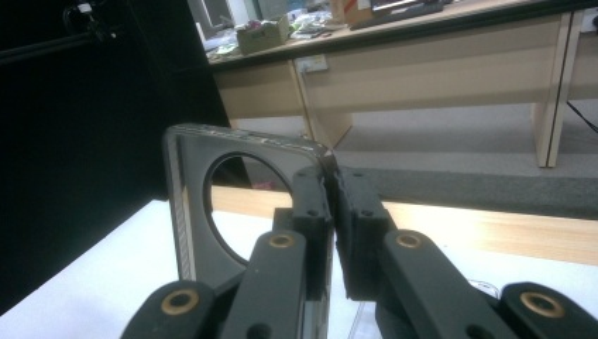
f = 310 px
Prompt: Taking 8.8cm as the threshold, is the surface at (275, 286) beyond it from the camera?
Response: No.

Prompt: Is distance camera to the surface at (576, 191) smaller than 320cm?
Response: Yes.

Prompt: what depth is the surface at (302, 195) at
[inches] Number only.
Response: 3.5

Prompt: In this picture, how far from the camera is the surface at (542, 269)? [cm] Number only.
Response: 31.8

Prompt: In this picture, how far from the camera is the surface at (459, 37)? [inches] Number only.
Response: 52.1

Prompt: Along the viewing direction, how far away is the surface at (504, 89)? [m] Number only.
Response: 1.374

